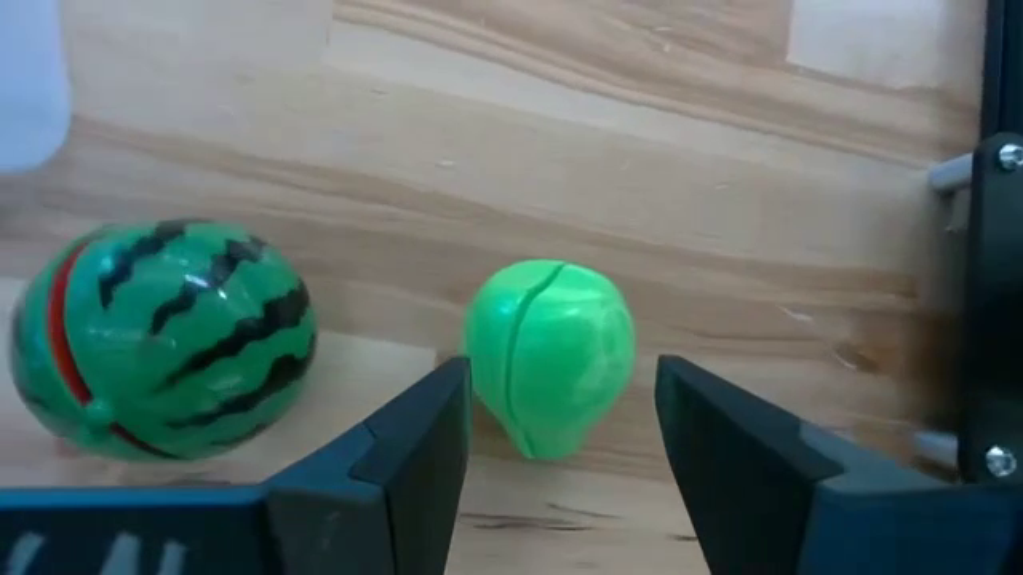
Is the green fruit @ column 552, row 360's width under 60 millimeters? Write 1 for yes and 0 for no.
1
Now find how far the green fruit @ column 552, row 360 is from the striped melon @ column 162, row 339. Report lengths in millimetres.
Just about 91 millimeters.
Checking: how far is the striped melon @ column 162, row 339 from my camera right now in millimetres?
It's about 116 millimeters away.
